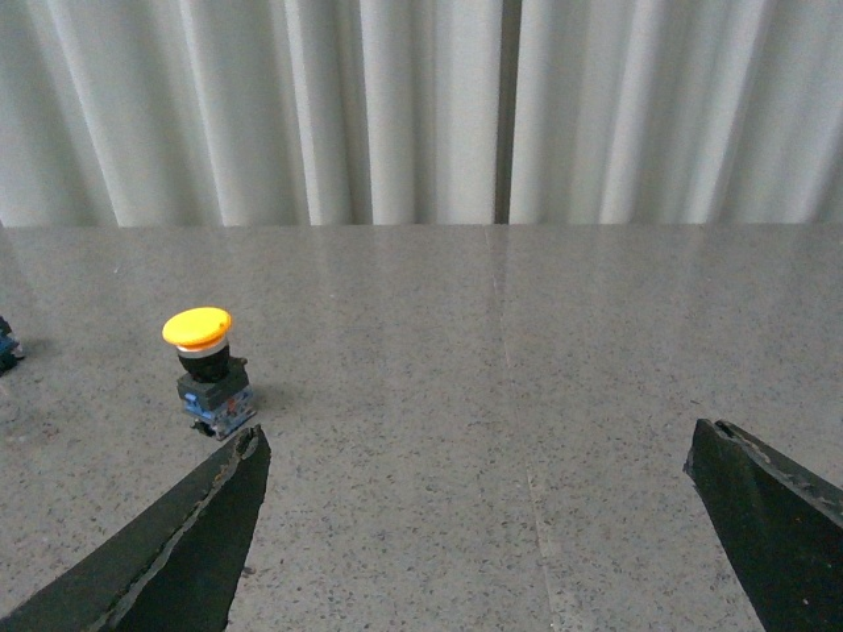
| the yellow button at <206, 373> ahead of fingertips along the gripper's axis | 0.175m |
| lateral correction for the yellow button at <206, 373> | left |
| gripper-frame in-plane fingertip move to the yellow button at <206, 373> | left by 0.136m and down by 0.110m |
